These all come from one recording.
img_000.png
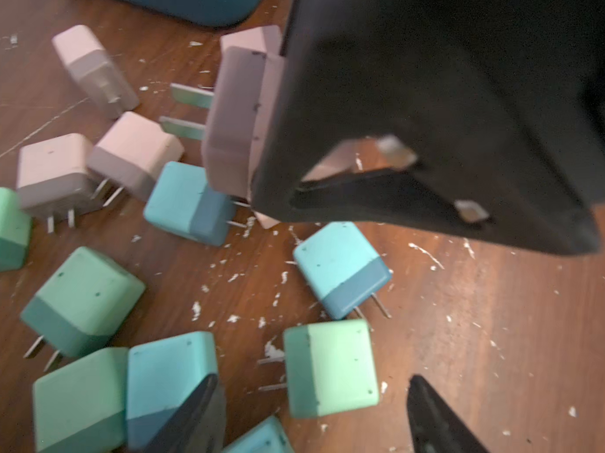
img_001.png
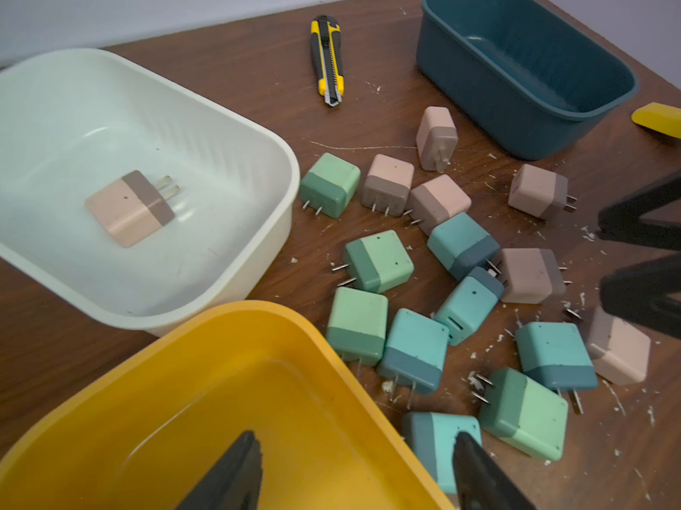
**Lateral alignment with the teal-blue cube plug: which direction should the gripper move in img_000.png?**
left

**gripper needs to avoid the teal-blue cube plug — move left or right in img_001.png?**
left

